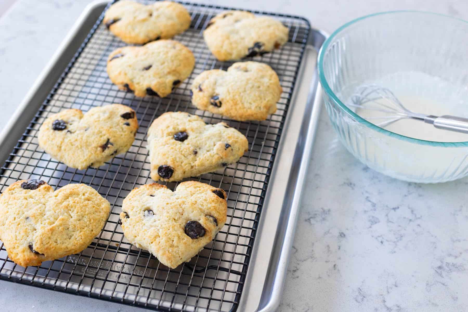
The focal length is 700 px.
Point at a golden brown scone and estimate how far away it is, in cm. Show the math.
Position in the image: (173, 219)
Endpoints: (122, 227), (226, 212)
Span in the image = sqrt((226 - 122)^2 + (227 - 212)^2) = 105 px
Actual span ≈ 9.2 cm
Distance = focal length * actual span / span in the image = 700 * 9.2 / 105 = 61.3 cm
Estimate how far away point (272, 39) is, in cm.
79.3
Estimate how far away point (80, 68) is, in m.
0.804
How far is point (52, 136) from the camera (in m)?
0.687
